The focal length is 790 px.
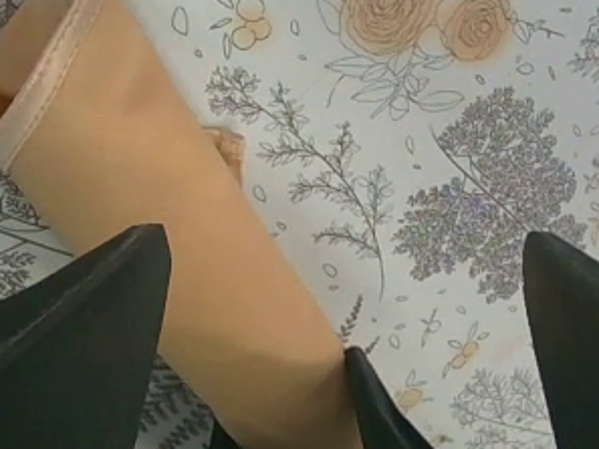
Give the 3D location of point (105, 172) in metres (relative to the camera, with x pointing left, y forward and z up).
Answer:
(0.050, 0.207, 0.014)

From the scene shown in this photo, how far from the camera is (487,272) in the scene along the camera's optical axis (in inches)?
14.17

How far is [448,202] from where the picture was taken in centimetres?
32.6

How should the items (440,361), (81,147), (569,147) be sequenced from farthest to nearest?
(440,361), (569,147), (81,147)

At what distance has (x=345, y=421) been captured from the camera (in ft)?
1.015

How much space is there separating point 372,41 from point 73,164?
117 millimetres

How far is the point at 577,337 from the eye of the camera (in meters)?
0.114

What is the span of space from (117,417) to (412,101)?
19.5 centimetres

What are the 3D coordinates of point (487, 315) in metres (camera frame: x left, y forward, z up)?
(-0.089, 0.376, -0.043)

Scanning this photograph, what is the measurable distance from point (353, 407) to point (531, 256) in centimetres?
18.0

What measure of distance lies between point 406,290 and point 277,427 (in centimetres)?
8.6

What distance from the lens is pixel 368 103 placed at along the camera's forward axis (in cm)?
28.3

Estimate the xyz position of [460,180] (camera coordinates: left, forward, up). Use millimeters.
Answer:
(-67, 323, 18)

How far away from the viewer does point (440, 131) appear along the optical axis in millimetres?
305

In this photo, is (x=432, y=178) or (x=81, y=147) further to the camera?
(x=432, y=178)

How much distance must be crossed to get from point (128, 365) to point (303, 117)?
0.158 m

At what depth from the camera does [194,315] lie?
25.0 cm

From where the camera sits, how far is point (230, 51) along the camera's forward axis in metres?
0.250

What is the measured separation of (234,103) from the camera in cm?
26.1

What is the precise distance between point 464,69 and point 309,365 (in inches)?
4.88

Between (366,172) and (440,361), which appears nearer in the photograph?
(366,172)

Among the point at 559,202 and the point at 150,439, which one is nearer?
the point at 150,439

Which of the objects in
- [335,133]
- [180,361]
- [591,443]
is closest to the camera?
[591,443]
